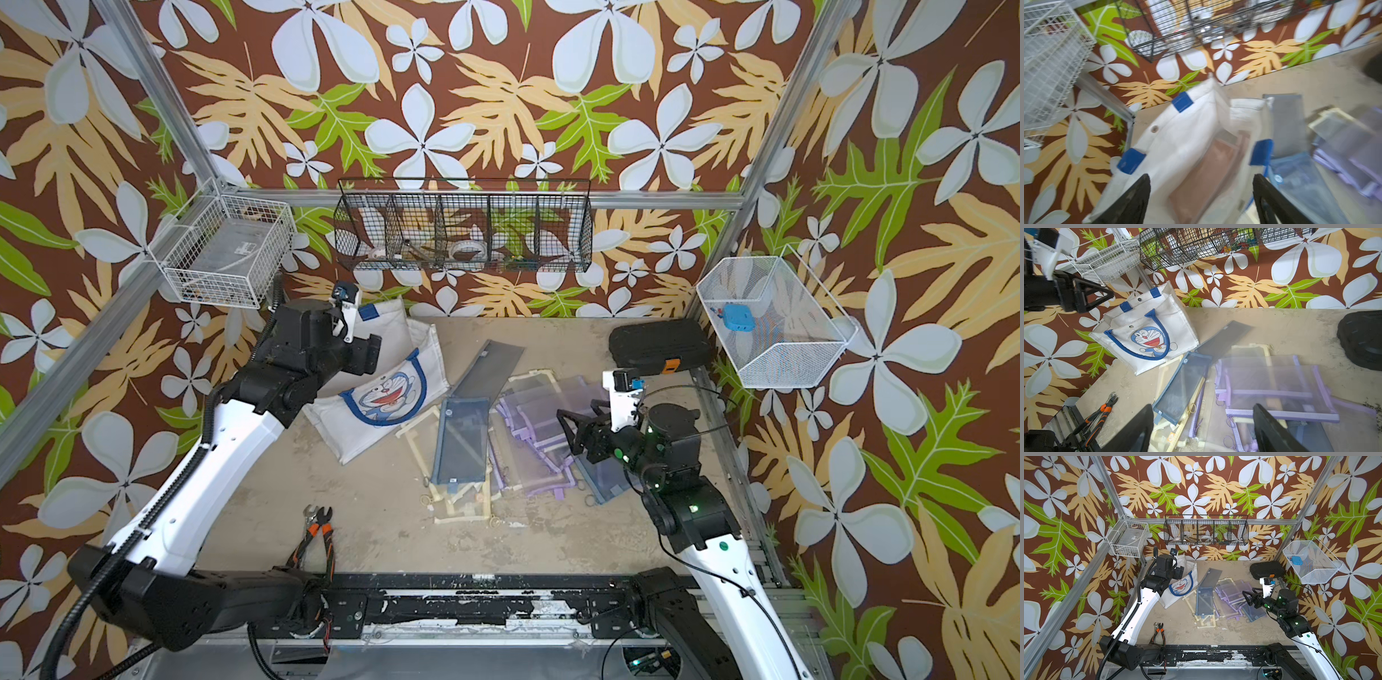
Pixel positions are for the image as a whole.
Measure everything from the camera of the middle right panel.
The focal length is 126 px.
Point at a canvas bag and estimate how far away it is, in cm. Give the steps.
Location: (1179, 325)
Endpoints: (1106, 348), (1185, 311)
Apparent size = √((1185 - 1106)² + (348 - 311)²) = 87 px
Actual size ≈ 31.3 cm
Depth = focal length · actual size / apparent size = 126 · 31.3 / 87 = 45.3 cm
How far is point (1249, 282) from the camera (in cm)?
54.4
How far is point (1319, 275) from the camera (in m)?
0.418
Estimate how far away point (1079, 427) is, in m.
0.456
